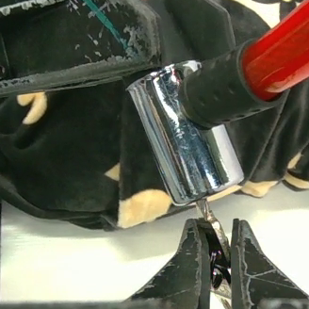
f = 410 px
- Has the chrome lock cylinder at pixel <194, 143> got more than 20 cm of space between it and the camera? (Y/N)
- N
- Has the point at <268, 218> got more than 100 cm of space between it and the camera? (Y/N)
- N
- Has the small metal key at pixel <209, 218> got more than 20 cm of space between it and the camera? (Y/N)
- N
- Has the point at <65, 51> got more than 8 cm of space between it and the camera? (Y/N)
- Y
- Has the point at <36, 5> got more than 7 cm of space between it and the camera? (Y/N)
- Y
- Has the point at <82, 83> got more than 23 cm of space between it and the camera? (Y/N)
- N
